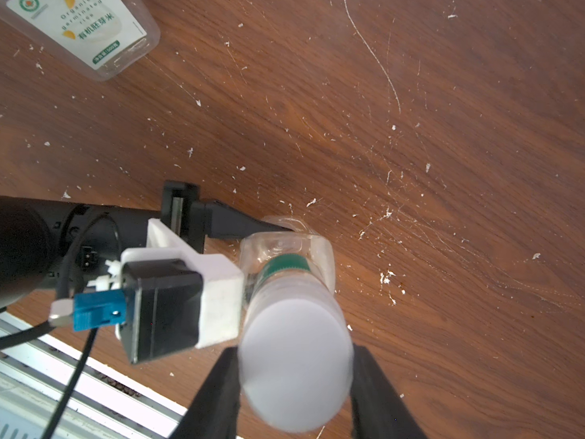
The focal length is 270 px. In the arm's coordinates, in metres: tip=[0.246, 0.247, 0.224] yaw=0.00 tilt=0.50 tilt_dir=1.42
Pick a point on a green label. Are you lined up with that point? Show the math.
Green label: pixel (113, 46)
Going straight down, the gripper lands at: (285, 361)
Error right in the image ~ -0.149 m
Error up in the image ~ 0.194 m
Image right, in the arm's axes = (cos(yaw), sin(yaw)) = (cos(0.00), sin(0.00)) = (1.000, 0.000)
Image up, in the arm's axes = (-sin(yaw), cos(yaw)) = (0.000, 1.000)
Move = error right * image right + error up * image up = -0.149 * (1.000, 0.000) + 0.194 * (0.000, 1.000) = (-0.149, 0.194) m
Goal = tip + move = (0.246, 0.247) + (-0.149, 0.194) = (0.097, 0.441) m
Distance to move = sqrt((-0.149)**2 + 0.194**2) = 0.245 m
Lined up (within 0.02 m)? 0.245 >= 0.02, so no
